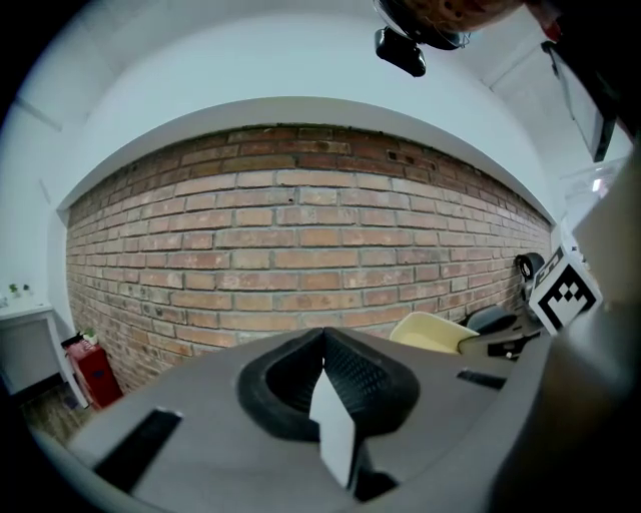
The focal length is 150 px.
How far does the camera sit from the point at (x=430, y=354)? 6.1 cm
The point at (x=203, y=247) is how far from the camera? 36.9 cm
Find the distance between the point at (x=213, y=297) and the camera. 36.7 cm
What is the distance between the camera and the point at (x=406, y=211)? 43.6 cm
